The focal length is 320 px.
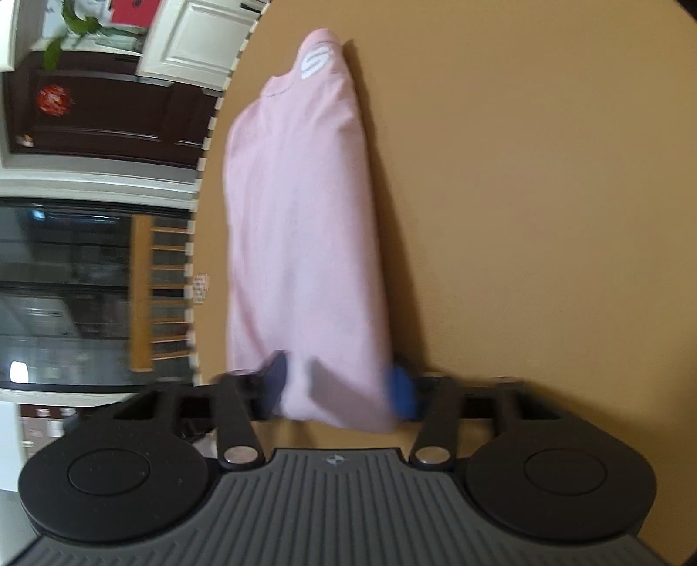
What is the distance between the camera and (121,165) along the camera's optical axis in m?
1.754

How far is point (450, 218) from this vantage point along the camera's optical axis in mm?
151

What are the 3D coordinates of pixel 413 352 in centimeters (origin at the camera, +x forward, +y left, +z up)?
(17.0, -3.9, -3.2)

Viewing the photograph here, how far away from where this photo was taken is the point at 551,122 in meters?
0.107

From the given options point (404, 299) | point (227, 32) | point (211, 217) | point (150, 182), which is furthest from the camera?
point (150, 182)

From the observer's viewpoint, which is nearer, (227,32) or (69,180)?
(227,32)

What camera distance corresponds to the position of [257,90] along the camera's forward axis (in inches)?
15.53

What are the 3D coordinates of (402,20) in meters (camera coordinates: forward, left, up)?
(0.174, -0.045, 0.194)

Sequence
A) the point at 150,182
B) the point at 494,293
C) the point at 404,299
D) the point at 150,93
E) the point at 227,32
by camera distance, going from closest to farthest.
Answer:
the point at 494,293 → the point at 404,299 → the point at 227,32 → the point at 150,93 → the point at 150,182

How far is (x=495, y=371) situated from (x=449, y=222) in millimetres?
73

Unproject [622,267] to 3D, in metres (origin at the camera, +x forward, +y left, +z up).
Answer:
(0.088, -0.104, 0.009)

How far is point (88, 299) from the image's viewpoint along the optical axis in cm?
184.1

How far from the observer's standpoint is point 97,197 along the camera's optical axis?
1757mm

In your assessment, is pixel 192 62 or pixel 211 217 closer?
pixel 211 217

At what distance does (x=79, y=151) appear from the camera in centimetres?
154.7

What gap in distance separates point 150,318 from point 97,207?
5.419ft

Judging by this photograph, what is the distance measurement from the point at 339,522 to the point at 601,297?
11.6cm

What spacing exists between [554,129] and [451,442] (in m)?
0.129

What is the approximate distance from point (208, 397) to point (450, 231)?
12.6 centimetres

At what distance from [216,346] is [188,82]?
1235 mm

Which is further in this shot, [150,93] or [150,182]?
[150,182]

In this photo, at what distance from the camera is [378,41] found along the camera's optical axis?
0.634ft

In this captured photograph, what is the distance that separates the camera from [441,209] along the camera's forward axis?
155 mm
